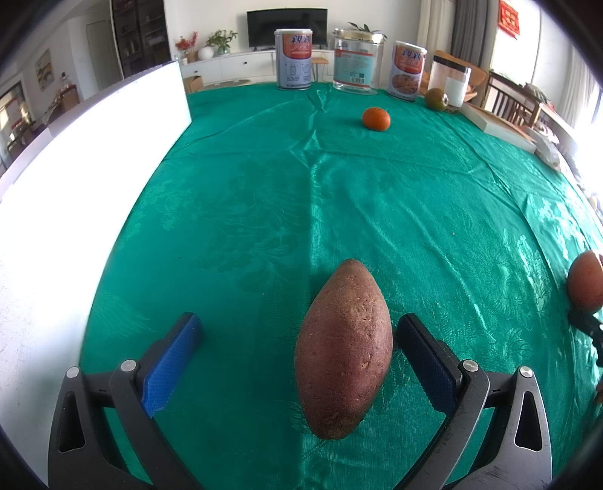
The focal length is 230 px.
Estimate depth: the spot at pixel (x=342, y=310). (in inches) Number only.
3.4
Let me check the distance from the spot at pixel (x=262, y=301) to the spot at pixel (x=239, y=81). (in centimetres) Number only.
273.1
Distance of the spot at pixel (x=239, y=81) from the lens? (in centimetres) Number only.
199.9
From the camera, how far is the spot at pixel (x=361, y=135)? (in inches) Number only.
9.1
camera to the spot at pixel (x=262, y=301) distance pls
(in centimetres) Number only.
12.0
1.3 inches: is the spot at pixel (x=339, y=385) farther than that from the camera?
Yes.
